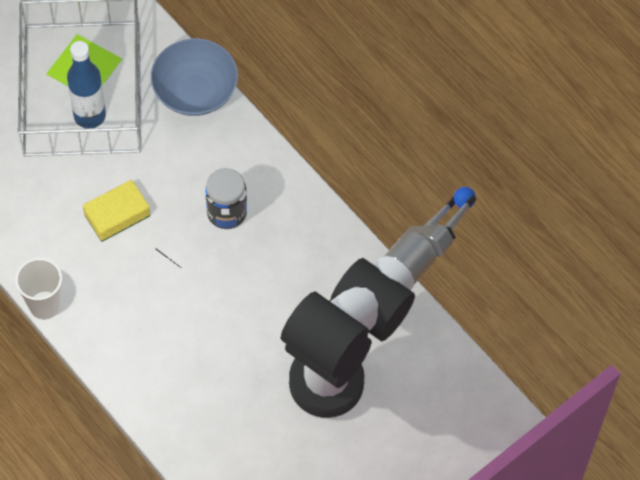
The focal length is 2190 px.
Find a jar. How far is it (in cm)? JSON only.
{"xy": [226, 198], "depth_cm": 380.3}
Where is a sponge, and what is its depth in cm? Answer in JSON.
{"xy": [116, 210], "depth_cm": 386.7}
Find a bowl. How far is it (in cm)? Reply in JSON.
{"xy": [194, 77], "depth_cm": 403.0}
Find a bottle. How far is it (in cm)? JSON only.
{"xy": [85, 88], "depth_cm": 385.7}
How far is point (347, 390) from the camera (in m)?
3.727
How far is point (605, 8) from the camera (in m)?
5.142
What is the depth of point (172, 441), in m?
3.718
